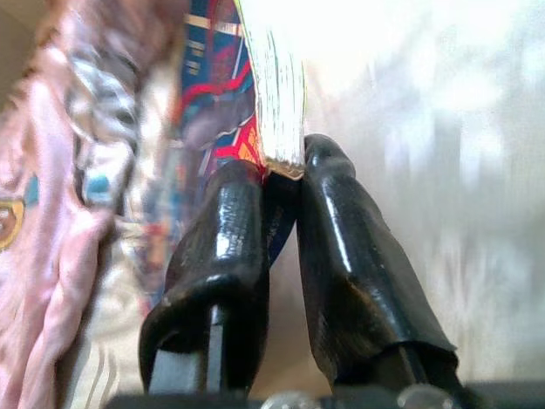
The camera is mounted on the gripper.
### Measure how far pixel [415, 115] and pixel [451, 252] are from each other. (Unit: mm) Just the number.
86

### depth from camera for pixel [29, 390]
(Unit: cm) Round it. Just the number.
26

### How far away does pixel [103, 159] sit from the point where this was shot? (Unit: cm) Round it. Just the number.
35

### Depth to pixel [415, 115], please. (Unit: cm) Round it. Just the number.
20

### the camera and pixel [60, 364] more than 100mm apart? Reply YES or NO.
YES

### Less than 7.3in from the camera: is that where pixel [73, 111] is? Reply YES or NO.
NO

